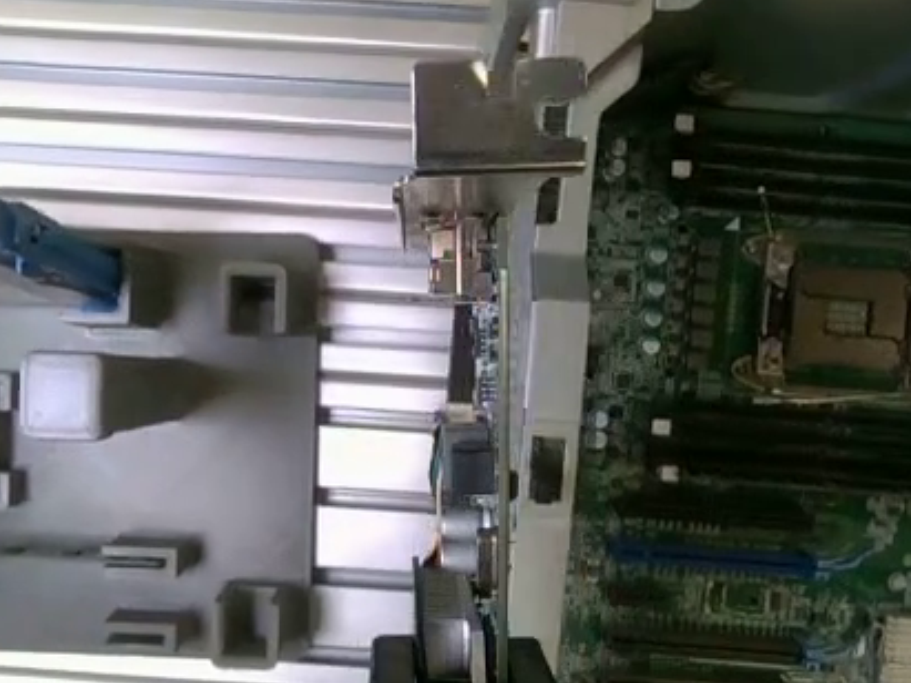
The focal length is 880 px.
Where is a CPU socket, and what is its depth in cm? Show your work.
Pixel: (858, 318)
Endpoints: (844, 391), (855, 247)
Size in pixels = sqrt((855 - 844)**2 + (391 - 247)**2) = 144 px
Real size ~ 6.6 cm
Depth = focal length * real size / size in pixels = 880 * 6.6 / 144 = 40.3 cm
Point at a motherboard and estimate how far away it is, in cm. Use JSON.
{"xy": [838, 495], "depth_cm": 40.1}
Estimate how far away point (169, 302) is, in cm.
42.1
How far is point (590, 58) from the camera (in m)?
0.25
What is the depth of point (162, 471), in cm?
42.3
